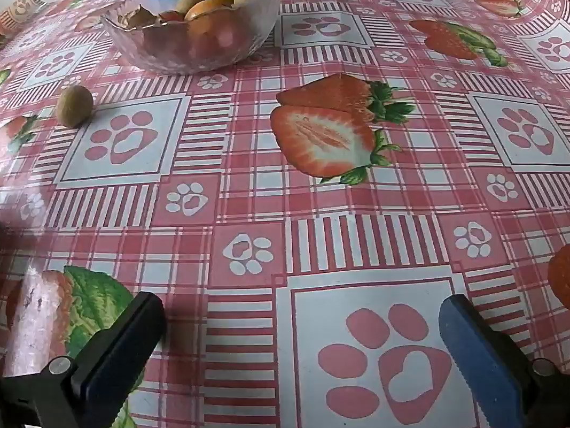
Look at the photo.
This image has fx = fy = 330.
Query: Is the width of the red fruit @ (325, 143) larger than 0.1 meters? Yes or no?
Result: No
Query: what move in the camera's directions, left/right, up/down and forward/back, gets the bowl @ (218, 39) to where the red fruit @ (325, 143) is? (in m) A rough figure will do.
Result: Right 0.06 meters, then down 0.07 meters, then back 0.01 meters
